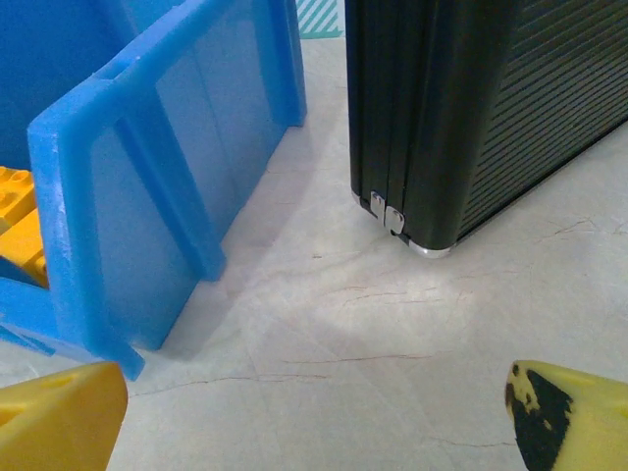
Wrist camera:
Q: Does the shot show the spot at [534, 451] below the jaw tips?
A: Yes.
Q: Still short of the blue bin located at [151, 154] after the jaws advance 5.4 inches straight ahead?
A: No
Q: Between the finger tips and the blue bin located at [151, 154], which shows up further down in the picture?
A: The finger tips are further down in the picture.
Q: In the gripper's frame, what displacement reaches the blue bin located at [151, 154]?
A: You'd move 0.057 meters left, 0.039 meters up and 0.065 meters forward.
